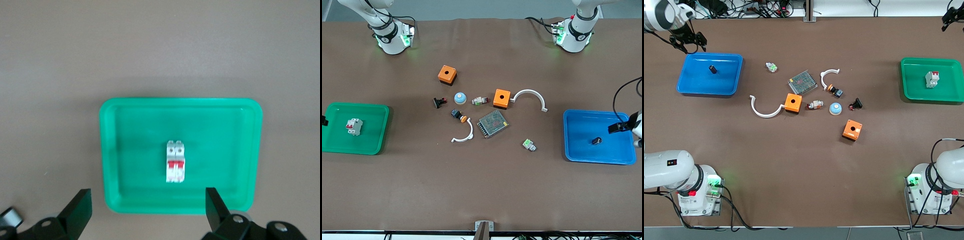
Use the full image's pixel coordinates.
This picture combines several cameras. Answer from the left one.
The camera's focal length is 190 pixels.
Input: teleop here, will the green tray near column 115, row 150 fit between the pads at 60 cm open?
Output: yep
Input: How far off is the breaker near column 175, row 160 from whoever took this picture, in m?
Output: 0.373 m
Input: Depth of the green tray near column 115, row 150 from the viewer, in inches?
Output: 17.2 in
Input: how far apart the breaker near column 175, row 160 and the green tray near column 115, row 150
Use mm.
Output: 146 mm
